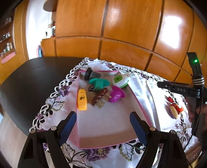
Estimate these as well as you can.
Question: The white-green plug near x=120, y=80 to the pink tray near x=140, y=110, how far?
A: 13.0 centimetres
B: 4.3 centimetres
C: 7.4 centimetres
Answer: A

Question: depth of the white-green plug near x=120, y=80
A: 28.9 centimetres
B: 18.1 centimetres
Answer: A

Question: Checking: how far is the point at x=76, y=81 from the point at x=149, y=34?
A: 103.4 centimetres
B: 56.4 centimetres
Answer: B

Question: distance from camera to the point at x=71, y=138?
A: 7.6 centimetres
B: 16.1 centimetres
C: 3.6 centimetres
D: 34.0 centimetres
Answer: B

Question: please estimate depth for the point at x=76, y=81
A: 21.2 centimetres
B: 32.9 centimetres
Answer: B

